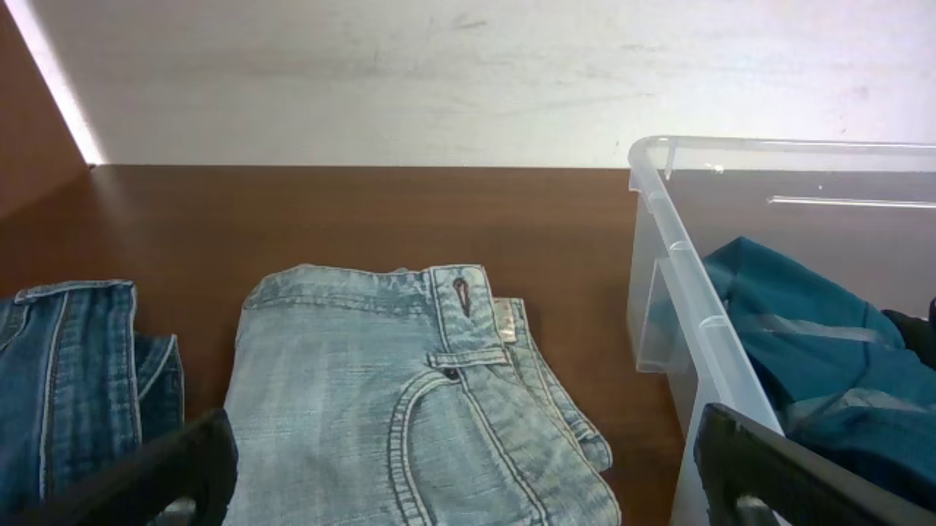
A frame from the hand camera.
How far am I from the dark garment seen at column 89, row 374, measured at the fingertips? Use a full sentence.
The separation between the fingertips and the dark garment seen at column 89, row 374 measures 10.7 in.

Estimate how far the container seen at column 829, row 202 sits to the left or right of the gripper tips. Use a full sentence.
I need to move sideways to line up with the container, and the move is 9.6 in right.

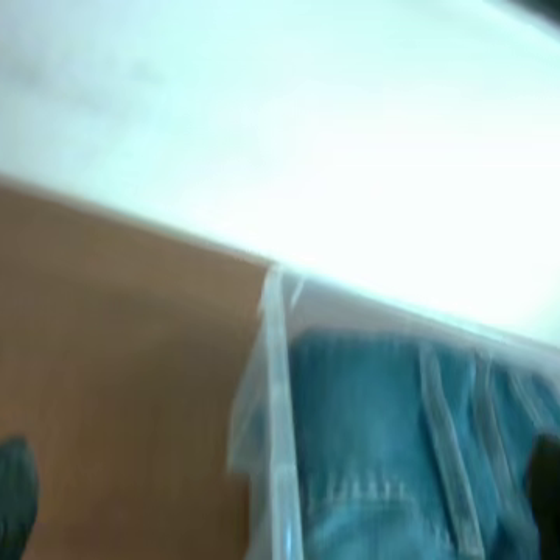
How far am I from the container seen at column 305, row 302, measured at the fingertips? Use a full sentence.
The separation between the fingertips and the container measures 11.8 in.

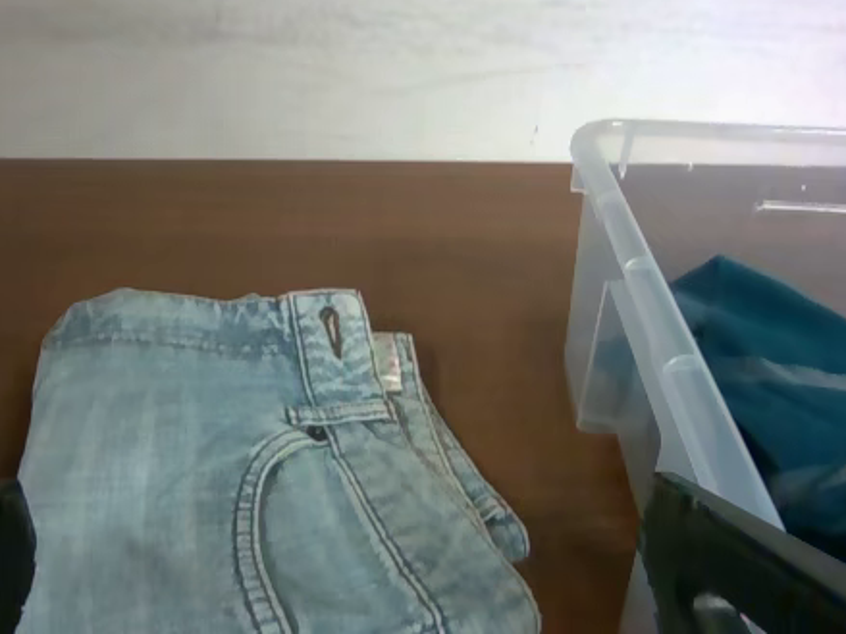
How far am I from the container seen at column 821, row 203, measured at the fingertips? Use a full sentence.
The separation between the fingertips and the container measures 13.5 in.

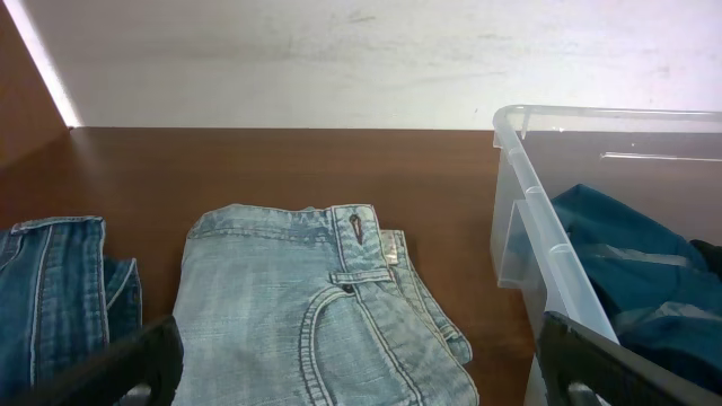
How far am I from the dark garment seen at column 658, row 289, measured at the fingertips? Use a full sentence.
The separation between the fingertips and the dark garment seen at column 658, row 289 measures 9.0 in.

